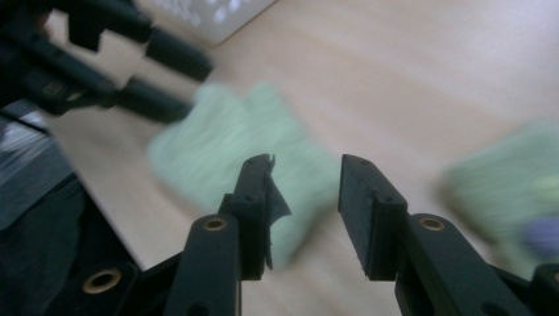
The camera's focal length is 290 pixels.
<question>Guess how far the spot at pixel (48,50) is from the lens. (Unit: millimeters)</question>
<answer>132 millimeters.</answer>
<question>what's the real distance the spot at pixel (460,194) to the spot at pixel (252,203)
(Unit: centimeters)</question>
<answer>11.4 centimeters.</answer>
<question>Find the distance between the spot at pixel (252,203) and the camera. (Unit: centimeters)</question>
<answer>7.1 centimeters.</answer>
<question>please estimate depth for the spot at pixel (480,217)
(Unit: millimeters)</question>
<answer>129 millimeters.</answer>
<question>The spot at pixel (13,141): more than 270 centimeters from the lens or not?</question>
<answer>Nope.</answer>
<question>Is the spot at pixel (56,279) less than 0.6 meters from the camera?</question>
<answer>Yep.</answer>
